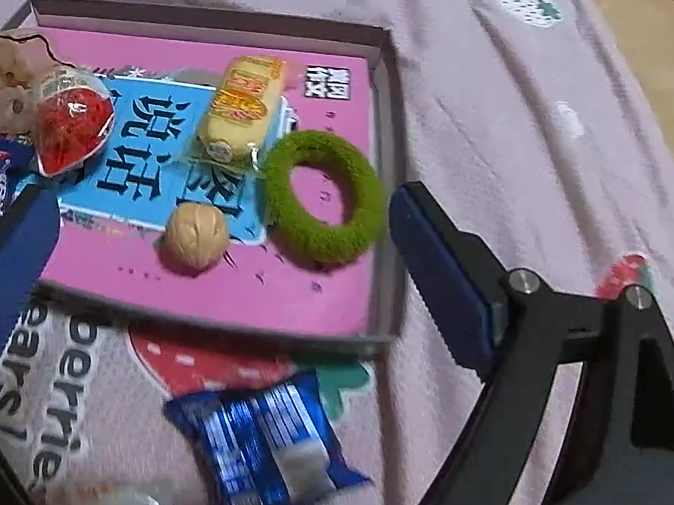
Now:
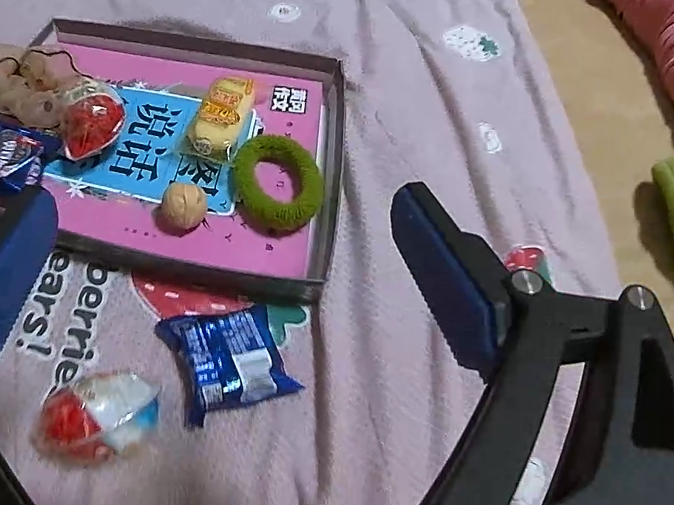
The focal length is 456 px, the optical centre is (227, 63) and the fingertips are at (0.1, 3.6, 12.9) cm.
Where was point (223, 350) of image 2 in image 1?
[259, 445]
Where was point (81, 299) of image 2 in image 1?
[62, 365]
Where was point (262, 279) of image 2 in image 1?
[309, 336]
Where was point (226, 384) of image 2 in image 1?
[265, 495]
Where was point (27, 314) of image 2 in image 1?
out of view
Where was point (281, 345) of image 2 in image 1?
[337, 422]
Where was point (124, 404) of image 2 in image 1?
out of view
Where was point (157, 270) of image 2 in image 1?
[163, 326]
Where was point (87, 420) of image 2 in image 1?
out of view
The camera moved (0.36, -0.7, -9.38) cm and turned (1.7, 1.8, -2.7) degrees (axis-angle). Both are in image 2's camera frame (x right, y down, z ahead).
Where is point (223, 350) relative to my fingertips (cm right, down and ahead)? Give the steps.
Same point in image 1: (259, 445)
Lens distortion: too large to triangulate
Depth by eye ≈ 22.5 cm
Right of the camera ≈ -0.2 cm
Down from the camera ≈ 16.6 cm
From the fingertips = (right, down, depth) - fingertips = (-0.2, 16.6, 22.5) - (0.1, 3.6, 12.9) = (-0.3, 13.0, 9.6) cm
If I closed now, would that point be between the fingertips? no
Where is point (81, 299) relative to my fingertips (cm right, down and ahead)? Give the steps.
Same point in image 1: (62, 365)
Lens distortion: too large to triangulate
Depth by eye ≈ 26.8 cm
Right of the camera ≈ -10.0 cm
Down from the camera ≈ 16.0 cm
From the fingertips = (right, down, depth) - fingertips = (-10.0, 16.0, 26.8) - (0.1, 3.6, 12.9) = (-10.1, 12.4, 13.9) cm
If I closed now, would that point be between the fingertips? no
